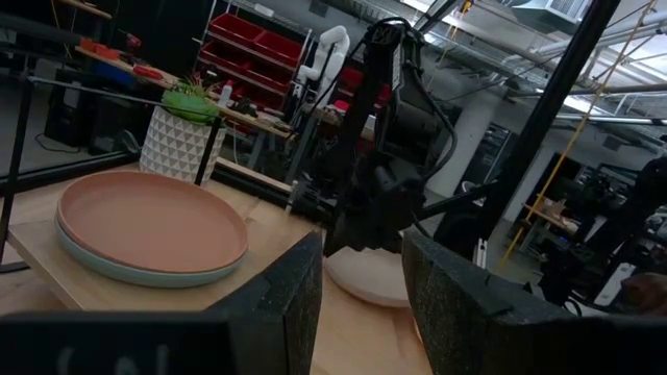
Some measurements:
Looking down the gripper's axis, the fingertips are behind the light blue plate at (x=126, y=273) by 5.7 inches.
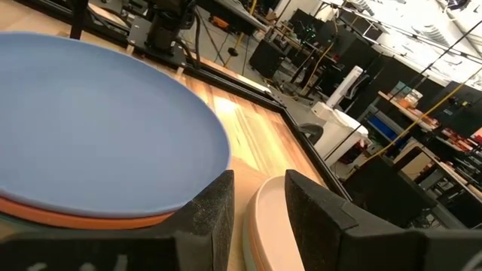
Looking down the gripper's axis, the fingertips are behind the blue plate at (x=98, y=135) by 4.2 inches.
